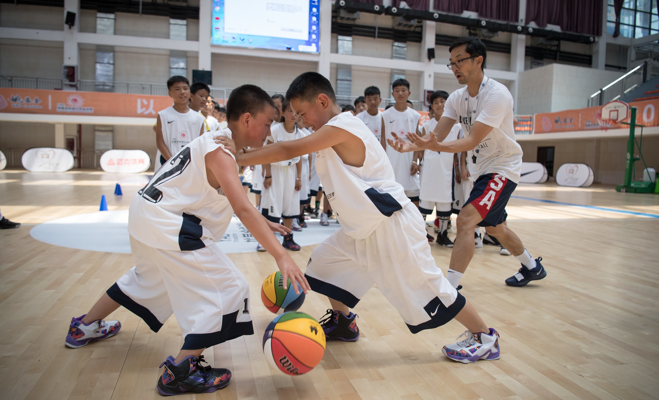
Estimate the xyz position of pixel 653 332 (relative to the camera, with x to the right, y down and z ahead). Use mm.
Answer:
(1935, 792, 2469)

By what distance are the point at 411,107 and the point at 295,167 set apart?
89.2 inches

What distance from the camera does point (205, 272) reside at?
1772 mm

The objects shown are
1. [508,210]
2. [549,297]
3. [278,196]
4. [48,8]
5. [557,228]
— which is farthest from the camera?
[48,8]

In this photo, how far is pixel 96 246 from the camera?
14.5 feet

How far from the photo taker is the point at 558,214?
7.86m

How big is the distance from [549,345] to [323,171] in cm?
157

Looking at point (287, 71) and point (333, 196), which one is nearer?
point (333, 196)

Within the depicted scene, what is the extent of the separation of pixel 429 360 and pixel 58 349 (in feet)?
6.16

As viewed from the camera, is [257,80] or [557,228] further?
[257,80]

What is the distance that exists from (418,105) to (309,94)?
21.9 meters

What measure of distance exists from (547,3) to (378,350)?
89.2 ft

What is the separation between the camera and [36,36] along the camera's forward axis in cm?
1886

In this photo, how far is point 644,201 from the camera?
10.4m

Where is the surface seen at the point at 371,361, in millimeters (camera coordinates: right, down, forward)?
(211, 818, 2092)

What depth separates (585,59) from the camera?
25.3m

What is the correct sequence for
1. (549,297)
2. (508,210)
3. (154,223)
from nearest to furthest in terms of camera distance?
1. (154,223)
2. (549,297)
3. (508,210)

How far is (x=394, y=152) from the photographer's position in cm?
545

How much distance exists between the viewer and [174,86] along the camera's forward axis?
162 inches

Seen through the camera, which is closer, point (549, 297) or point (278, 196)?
point (549, 297)

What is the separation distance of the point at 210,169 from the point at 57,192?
9549 millimetres

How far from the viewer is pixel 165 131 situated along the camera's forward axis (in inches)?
169

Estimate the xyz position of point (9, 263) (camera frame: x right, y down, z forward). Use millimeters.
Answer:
(-2812, 557, 3639)
